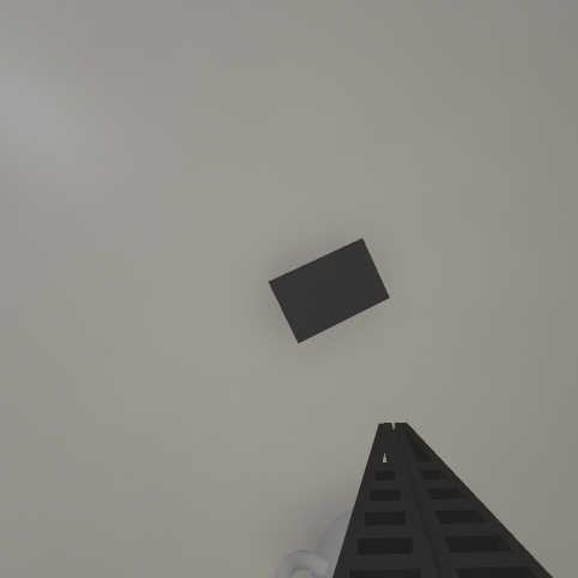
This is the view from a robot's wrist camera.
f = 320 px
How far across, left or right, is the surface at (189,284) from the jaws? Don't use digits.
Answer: Left: one hundred thirteen millimetres
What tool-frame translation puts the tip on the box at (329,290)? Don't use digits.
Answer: Left: twenty millimetres; up: nine millimetres; forward: one hundred nineteen millimetres
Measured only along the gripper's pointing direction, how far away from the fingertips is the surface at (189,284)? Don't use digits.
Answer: One hundred thirty millimetres
